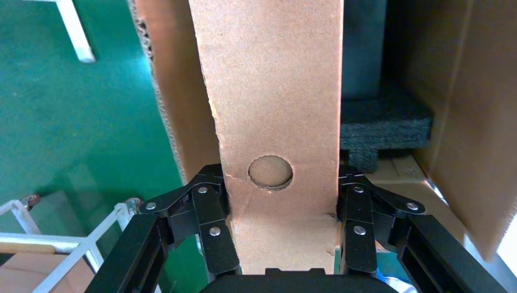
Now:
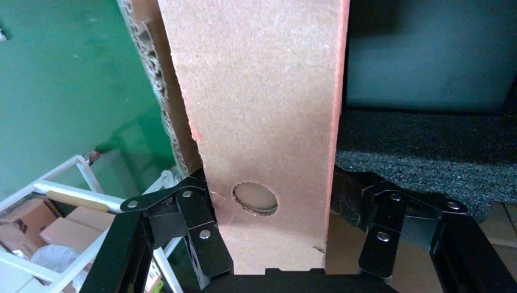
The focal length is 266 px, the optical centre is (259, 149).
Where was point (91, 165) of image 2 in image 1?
[30, 209]
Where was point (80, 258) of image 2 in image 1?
out of view
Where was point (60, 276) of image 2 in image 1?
out of view
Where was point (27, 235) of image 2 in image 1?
out of view
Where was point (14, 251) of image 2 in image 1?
out of view
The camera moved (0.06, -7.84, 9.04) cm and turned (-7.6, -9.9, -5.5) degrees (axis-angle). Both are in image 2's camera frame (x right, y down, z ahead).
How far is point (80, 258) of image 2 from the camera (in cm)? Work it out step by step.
In image 1: out of view, so can't triangulate
Depth ≈ 100.4 cm
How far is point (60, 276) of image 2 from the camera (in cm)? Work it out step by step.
In image 1: out of view, so can't triangulate
Depth ≈ 96.5 cm
